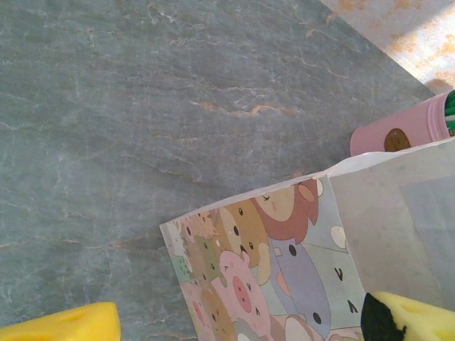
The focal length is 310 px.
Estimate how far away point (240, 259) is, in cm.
20.6
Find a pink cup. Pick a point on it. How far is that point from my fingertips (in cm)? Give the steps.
Where the fingertips would meet: pixel (239, 308), depth: about 9.4 cm
Pink cup: pixel (419, 125), depth: about 42.7 cm
Forward = object depth - fingertip depth = 42.7 - 9.4 = 33.3 cm
Right of the fingertips: about 25.1 cm
Down from the fingertips: about -12.6 cm
Distance = sqrt(forward^2 + right^2 + down^2) = sqrt(33.3^2 + 25.1^2 + (-12.6)^2) = 43.6 cm
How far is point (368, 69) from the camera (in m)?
0.600
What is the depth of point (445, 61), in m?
0.623
